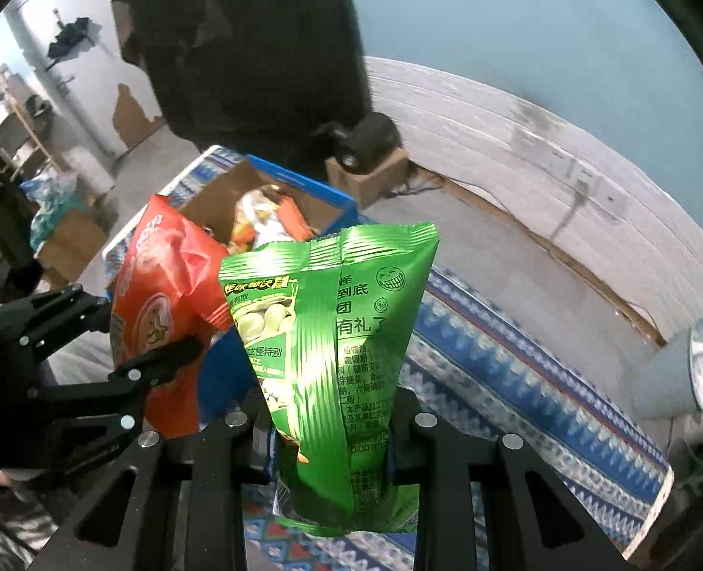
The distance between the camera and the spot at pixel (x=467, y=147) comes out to 30 inches.
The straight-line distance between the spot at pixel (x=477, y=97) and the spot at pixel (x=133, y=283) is 32 inches.
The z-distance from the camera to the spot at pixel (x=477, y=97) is 23 inches.
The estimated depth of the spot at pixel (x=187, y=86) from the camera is 20 inches.
